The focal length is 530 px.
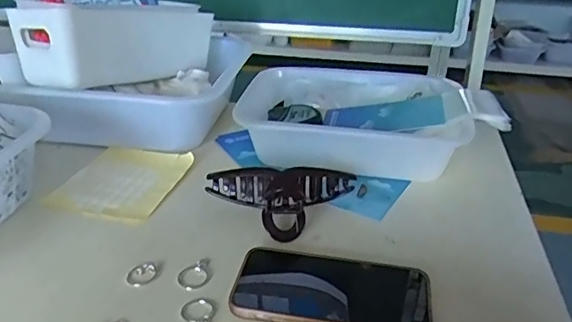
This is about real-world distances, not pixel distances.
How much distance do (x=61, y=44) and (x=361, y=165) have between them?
33.6 cm

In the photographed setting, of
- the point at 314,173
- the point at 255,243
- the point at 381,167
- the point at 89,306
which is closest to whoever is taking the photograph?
the point at 89,306

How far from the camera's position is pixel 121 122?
0.595 metres

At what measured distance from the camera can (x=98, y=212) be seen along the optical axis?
20.01 inches

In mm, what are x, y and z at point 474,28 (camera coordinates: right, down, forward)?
(306, -214, 858)

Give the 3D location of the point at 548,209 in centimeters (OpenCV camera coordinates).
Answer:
(115.0, 21.2, 231.9)

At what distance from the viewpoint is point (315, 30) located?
0.940 m

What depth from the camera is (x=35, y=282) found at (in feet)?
1.380

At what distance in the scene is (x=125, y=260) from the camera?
1.458ft

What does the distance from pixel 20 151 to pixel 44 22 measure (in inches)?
5.50

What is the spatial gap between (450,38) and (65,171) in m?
0.639

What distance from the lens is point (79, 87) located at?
0.550m

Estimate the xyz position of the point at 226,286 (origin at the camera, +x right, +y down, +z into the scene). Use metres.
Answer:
(-0.047, 0.098, 0.414)

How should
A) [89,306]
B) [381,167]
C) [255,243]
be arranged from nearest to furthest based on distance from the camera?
1. [89,306]
2. [255,243]
3. [381,167]

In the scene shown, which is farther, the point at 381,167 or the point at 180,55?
the point at 180,55

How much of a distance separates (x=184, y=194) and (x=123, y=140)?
0.460 ft

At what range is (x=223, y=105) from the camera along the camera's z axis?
2.432ft

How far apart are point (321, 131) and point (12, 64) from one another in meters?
0.358

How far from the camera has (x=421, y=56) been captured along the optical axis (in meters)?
0.891

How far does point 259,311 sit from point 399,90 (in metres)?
0.389

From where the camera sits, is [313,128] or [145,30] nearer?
[313,128]

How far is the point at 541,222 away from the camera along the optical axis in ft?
6.457

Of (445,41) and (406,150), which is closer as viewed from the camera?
(406,150)
